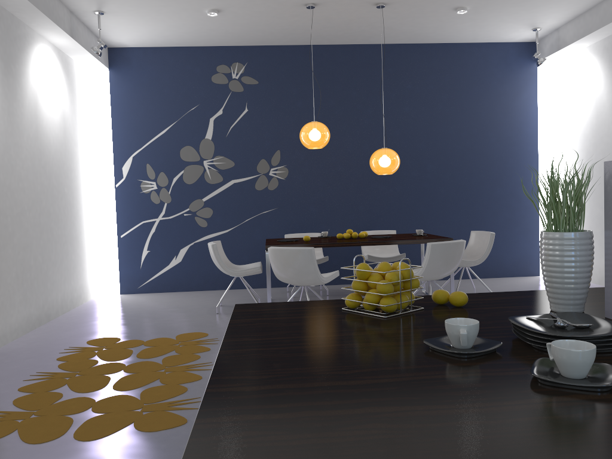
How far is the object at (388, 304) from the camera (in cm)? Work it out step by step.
Edge pixels: (379, 304), (396, 304)
Actual size ≈ 5.4 cm
Size in pixels = 396 - 379 = 17 px
Focal length ≈ 530 px
Depth = focal length * actual size / size in pixels = 530 * 5.4 / 17 = 168.4 cm
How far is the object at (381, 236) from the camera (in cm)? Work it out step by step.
Edge pixels: (369, 236), (391, 235)
Actual size ≈ 25.8 cm
Size in pixels = sqrt((391 - 369)^2 + (236 - 235)^2) = 22 px
Depth = focal length * actual size / size in pixels = 530 * 25.8 / 22 = 621.5 cm
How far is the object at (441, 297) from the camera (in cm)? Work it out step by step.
Edge pixels: (431, 296), (449, 296)
Actual size ≈ 6.1 cm
Size in pixels = 449 - 431 = 18 px
Depth = focal length * actual size / size in pixels = 530 * 6.1 / 18 = 179.6 cm
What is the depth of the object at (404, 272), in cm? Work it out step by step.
Edge pixels: (396, 262), (409, 279)
Actual size ≈ 6.9 cm
Size in pixels = sqrt((409 - 396)^2 + (279 - 262)^2) = 21 px
Depth = focal length * actual size / size in pixels = 530 * 6.9 / 21 = 174.1 cm
